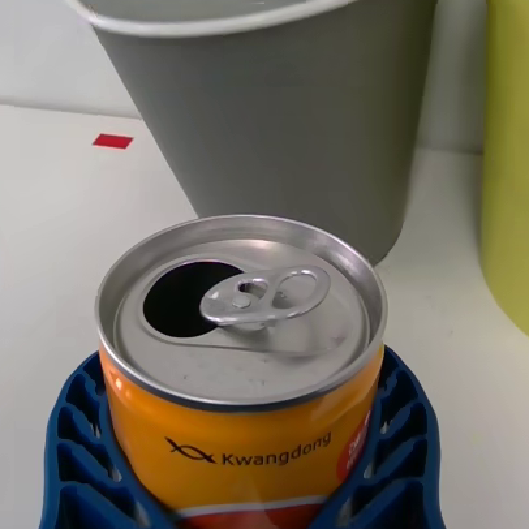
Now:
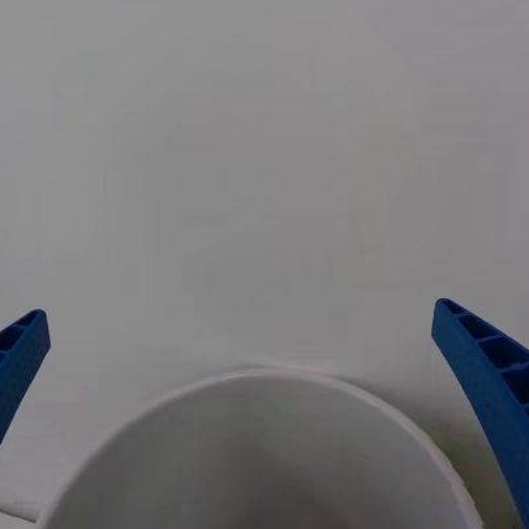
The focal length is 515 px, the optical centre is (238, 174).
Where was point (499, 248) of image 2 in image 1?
out of view
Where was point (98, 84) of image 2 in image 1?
out of view
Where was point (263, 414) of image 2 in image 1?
out of view
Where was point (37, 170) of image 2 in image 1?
out of view
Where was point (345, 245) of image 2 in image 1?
out of view
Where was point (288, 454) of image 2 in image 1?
out of view
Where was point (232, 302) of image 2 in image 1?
out of view
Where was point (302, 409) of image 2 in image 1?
out of view
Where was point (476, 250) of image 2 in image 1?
out of view
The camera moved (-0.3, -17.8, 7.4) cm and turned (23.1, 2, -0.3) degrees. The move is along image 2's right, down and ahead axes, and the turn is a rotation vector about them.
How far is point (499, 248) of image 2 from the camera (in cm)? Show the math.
Same point in image 1: out of view, so can't triangulate
Depth ≈ 23.8 cm
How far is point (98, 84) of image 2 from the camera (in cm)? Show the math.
Same point in image 1: out of view, so can't triangulate
Depth ≈ 28.7 cm
